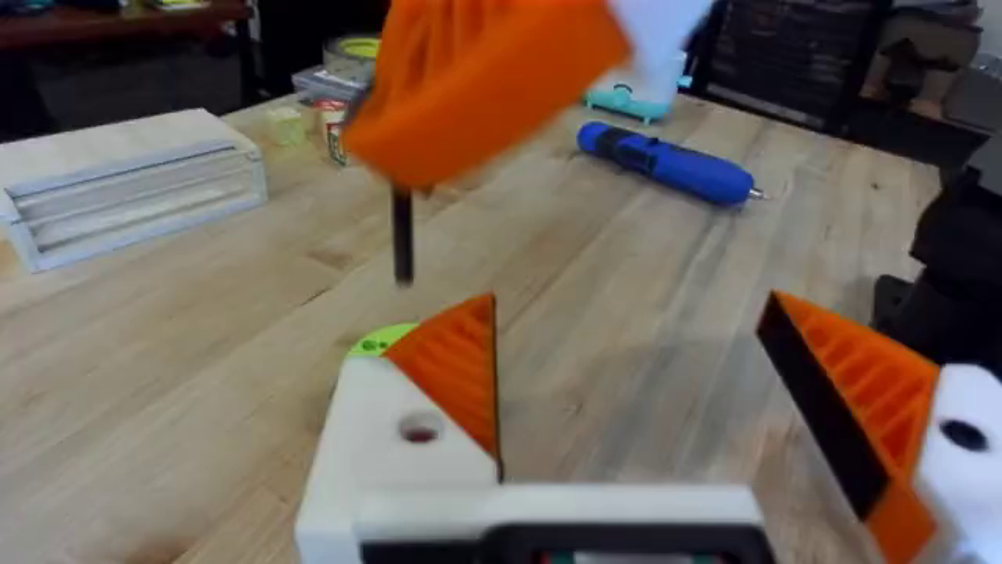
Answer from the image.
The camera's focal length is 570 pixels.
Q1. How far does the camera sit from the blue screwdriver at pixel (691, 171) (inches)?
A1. 24.2in

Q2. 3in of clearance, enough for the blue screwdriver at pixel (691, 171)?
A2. yep

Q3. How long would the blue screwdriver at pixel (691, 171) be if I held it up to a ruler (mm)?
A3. 221mm

